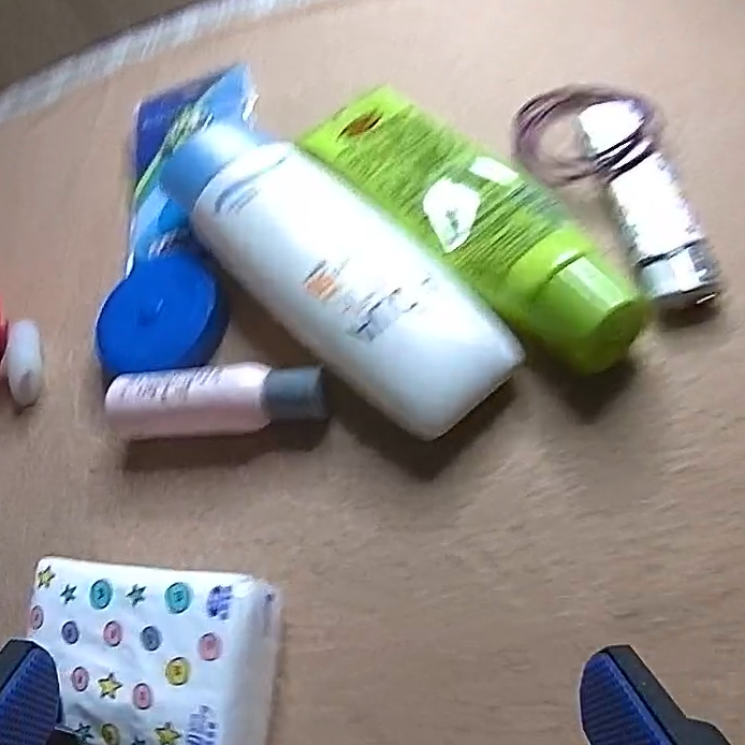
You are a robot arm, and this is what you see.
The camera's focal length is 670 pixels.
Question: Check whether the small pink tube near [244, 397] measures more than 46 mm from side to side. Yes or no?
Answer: no

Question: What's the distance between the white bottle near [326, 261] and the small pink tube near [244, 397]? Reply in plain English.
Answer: The white bottle near [326, 261] and the small pink tube near [244, 397] sit about 47 mm from each other.

